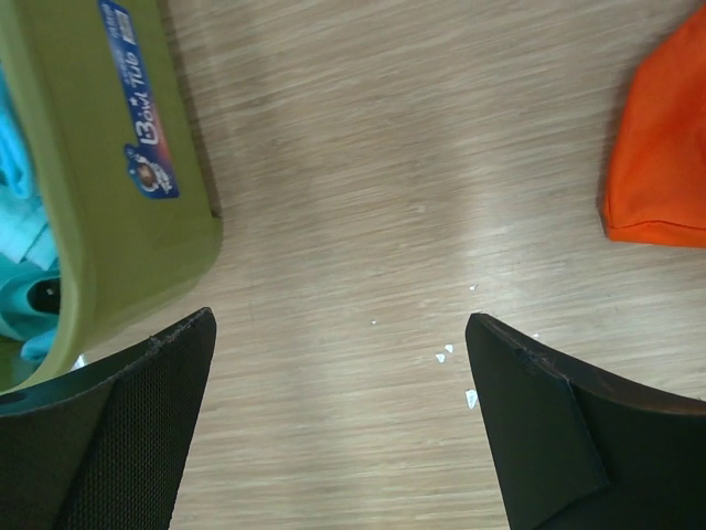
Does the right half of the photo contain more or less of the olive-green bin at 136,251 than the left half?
Less.
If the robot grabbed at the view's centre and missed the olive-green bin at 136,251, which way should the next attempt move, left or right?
Left.
